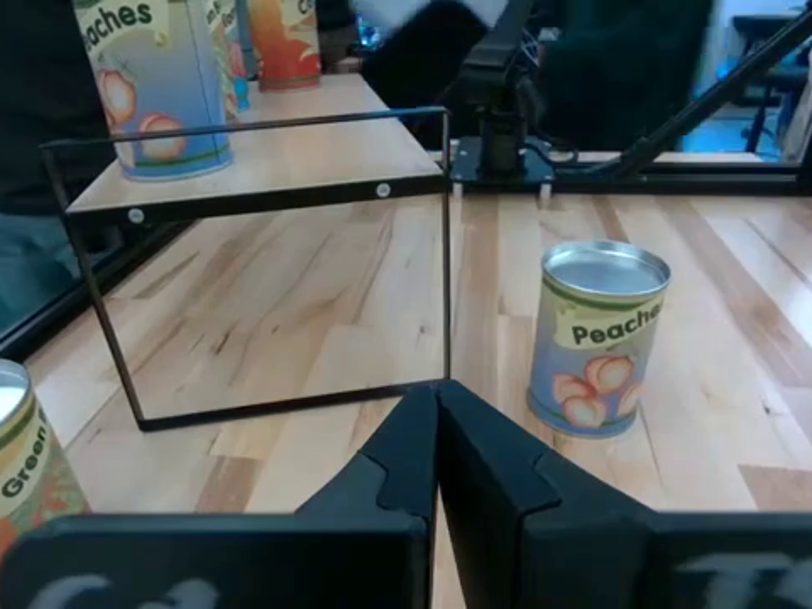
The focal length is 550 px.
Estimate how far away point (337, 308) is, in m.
0.459
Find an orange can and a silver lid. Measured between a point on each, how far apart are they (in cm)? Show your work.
Orange can: pixel (283, 75), depth ≈ 53.2 cm
Silver lid: pixel (609, 269), depth ≈ 30.8 cm
Difference in the image plane ≈ 30.4 cm
Depth difference = 53.2 − 30.8 = 22.4 cm
Total distance = √(difference in the image plane² + depth difference²) = √(30.4² + 22.4²) = 37.8 cm
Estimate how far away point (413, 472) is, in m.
0.068
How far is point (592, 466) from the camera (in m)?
0.309
